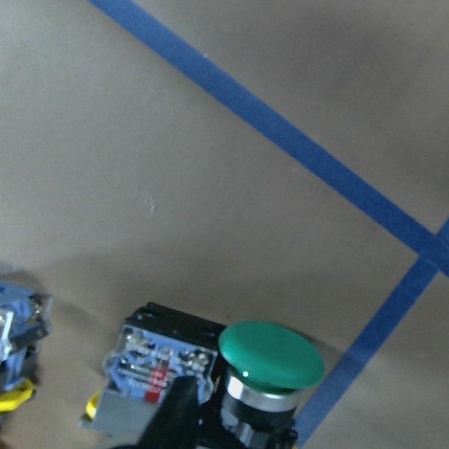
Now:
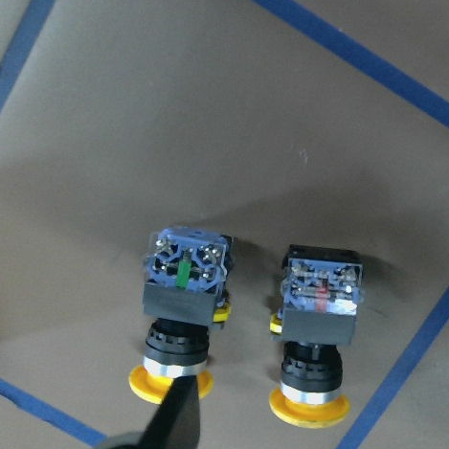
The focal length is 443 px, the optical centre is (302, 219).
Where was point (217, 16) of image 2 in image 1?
[54, 24]
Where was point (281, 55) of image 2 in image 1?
[131, 78]
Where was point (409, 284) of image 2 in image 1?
hidden
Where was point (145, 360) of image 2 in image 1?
out of view
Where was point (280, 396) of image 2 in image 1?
out of view
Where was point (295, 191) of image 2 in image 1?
[136, 247]
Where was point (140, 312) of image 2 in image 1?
out of view
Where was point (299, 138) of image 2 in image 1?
[145, 181]
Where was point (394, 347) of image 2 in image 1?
out of view
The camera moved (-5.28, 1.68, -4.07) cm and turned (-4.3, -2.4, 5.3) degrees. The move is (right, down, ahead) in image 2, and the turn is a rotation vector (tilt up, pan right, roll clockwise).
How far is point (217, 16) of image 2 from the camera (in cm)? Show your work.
Same point in image 1: (54, 24)
Lens distortion: small
With the camera's turn undone = (54, 24) rotated by (4.3, 2.4, -5.3) degrees = (51, 12)
Shift in x = 51 - 217 = -166 px
Pixels from centre = 51 - 302 = -251 px
Depth = (focal length × move right - pixels from centre × move ahead) / shift = (443 × (-5.28) - (-251) × (-4.07)) / (-166) = (-2339.04 - 1021.57) / (-166) = -3360.61 / (-166) = 20.2 cm
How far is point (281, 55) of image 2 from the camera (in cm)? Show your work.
Same point in image 1: (131, 78)
Lens distortion: small
With the camera's turn undone = (131, 78) rotated by (4.3, 2.4, -5.3) degrees = (134, 59)
Shift in x = 134 - 281 = -147 px
Pixels from centre = 134 - 302 = -168 px
Depth = (focal length × move right - pixels from centre × move ahead) / shift = (443 × (-5.28) - (-168) × (-4.07)) / (-147) = (-2339.04 - 683.76) / (-147) = -3022.8 / (-147) = 20.6 cm
